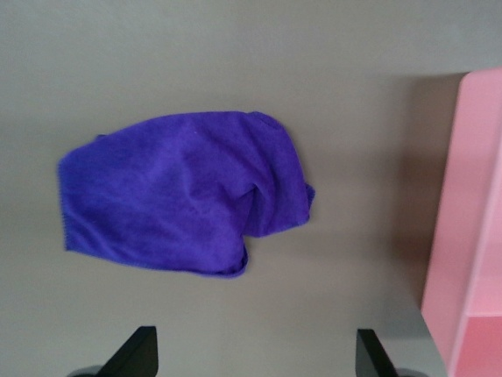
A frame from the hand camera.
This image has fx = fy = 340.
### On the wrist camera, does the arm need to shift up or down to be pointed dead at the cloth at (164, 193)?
up

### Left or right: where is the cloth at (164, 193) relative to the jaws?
left

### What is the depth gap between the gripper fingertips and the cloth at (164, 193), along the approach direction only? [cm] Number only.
21.8

